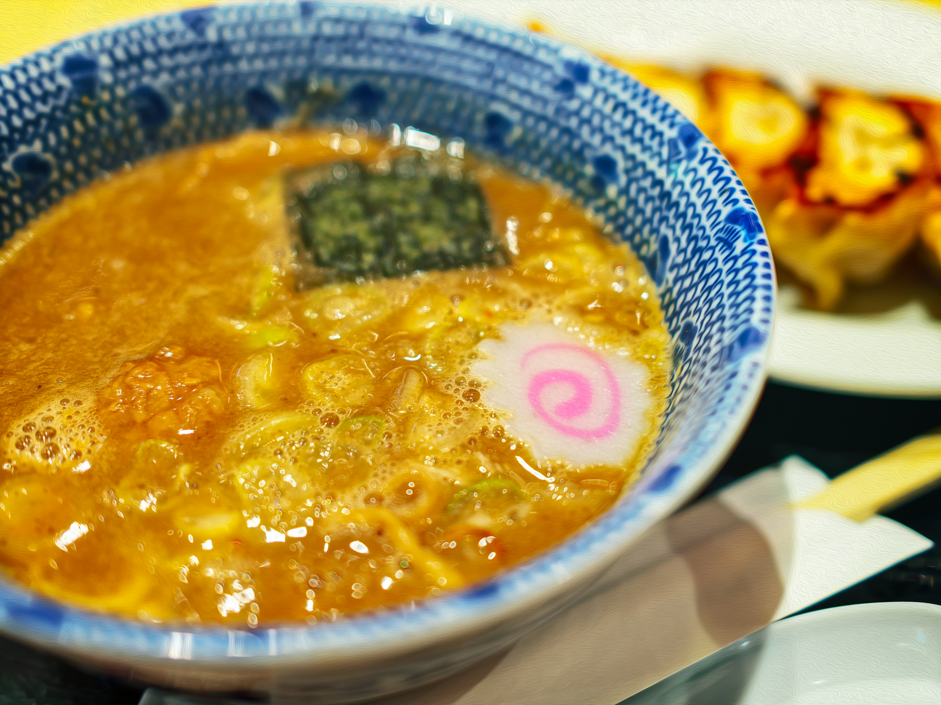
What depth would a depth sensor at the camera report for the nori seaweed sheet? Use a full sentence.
The camera is separated from the nori seaweed sheet by 23.3cm.

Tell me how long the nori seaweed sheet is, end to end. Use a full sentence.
The physical length of the nori seaweed sheet comes to roughly 4.2cm.

